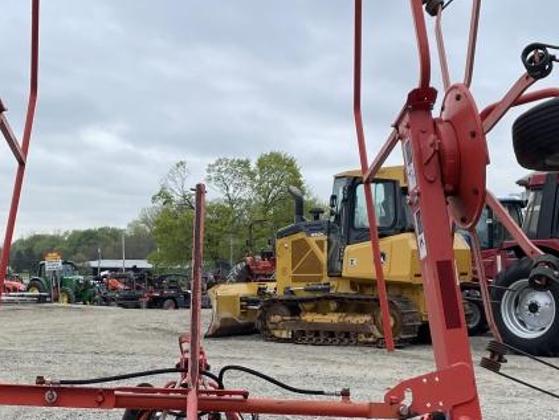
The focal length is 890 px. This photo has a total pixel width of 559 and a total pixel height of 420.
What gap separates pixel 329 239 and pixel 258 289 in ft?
5.36

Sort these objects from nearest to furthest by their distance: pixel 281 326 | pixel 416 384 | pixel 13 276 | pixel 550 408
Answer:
1. pixel 416 384
2. pixel 550 408
3. pixel 281 326
4. pixel 13 276

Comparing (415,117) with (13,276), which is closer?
(415,117)

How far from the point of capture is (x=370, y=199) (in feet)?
12.9

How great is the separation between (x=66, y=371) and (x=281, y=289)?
4930mm

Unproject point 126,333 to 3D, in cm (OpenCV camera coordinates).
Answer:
(-292, 235, 1665)

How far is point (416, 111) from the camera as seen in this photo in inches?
124

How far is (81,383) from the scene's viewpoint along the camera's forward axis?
3.28 meters

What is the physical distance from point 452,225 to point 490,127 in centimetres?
36

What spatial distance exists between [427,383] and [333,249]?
11.5 meters

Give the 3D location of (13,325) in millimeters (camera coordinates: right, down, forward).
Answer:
(-5783, 2496, 18792)

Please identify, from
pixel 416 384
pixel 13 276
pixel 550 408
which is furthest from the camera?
pixel 13 276

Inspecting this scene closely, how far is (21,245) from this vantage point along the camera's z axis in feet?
252

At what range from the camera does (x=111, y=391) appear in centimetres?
286

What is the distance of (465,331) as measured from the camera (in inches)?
120

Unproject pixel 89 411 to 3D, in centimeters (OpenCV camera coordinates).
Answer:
(-181, 191, 820)

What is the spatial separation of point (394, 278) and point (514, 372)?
2.98m

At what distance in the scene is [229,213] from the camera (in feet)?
112

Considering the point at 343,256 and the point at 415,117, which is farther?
the point at 343,256

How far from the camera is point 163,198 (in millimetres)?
37223

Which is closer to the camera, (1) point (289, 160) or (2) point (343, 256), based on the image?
(2) point (343, 256)

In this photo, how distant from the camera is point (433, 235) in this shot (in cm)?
306

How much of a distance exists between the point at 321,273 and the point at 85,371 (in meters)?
5.06
